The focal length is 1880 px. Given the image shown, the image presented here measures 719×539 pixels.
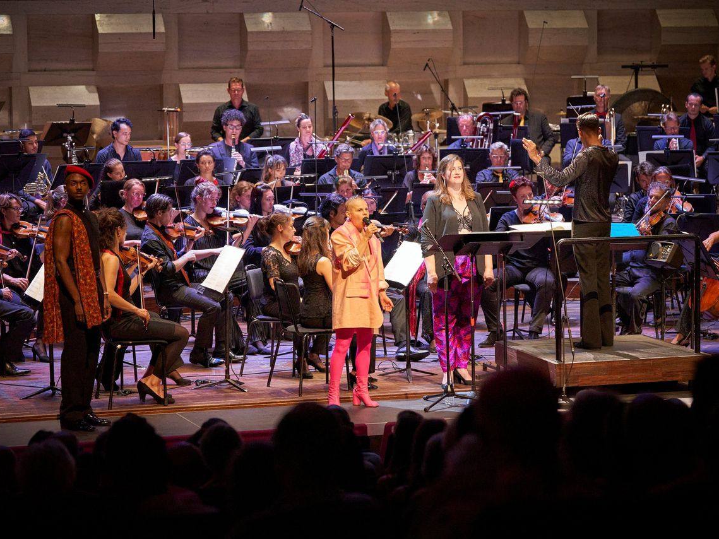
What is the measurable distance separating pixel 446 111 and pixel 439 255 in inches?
552

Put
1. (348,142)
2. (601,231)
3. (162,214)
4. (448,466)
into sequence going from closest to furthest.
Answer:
(448,466)
(601,231)
(162,214)
(348,142)

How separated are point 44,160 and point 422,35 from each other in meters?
10.7

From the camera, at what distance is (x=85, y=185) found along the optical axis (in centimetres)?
1095

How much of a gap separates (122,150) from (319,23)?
7749 millimetres

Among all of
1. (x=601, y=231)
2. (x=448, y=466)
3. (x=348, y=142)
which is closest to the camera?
(x=448, y=466)

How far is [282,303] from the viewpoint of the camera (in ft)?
44.7

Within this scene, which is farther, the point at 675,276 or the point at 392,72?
the point at 392,72

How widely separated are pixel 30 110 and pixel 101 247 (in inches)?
548

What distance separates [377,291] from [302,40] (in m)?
15.2

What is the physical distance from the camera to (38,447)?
17.7 feet

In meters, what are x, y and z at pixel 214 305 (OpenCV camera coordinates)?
(-1.12, 0.28, 14.55)

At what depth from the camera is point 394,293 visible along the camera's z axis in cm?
1608

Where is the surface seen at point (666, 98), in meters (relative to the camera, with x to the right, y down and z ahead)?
(4.17, -2.33, 25.58)

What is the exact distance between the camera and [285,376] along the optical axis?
14129 mm

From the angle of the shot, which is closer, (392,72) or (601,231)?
(601,231)

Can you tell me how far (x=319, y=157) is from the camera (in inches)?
841

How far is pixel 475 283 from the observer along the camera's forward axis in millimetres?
12811

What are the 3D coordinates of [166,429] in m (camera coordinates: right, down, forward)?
(-1.11, 0.92, 10.74)

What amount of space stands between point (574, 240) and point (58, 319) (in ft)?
9.88

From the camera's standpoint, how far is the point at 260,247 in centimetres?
1657

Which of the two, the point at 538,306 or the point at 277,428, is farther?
the point at 538,306

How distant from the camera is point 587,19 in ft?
91.9
